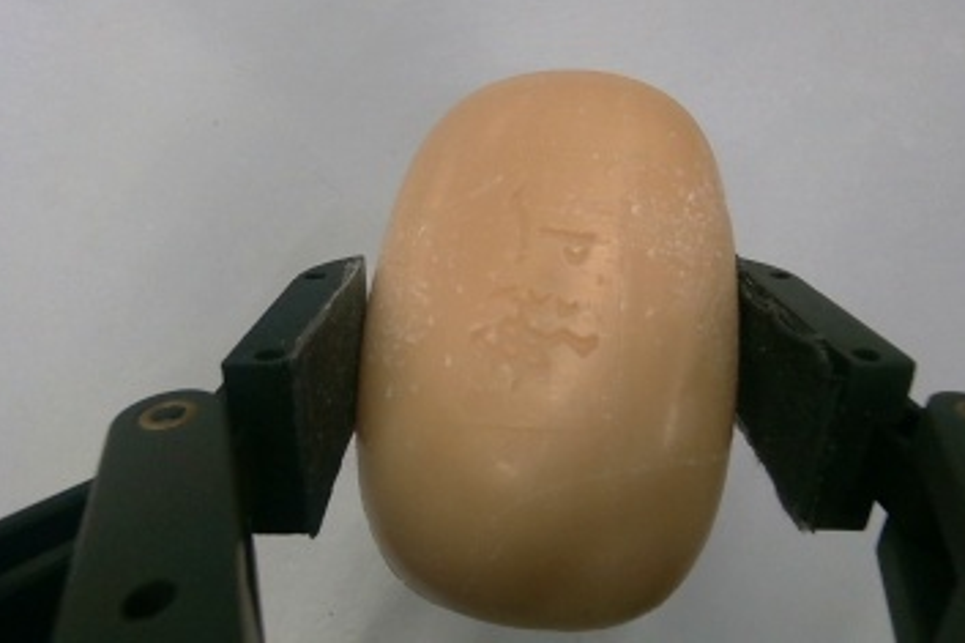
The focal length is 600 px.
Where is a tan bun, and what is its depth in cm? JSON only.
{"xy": [548, 351], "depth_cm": 7.8}
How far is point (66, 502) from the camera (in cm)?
6.7
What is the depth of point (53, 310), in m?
0.17
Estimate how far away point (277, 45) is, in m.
0.18
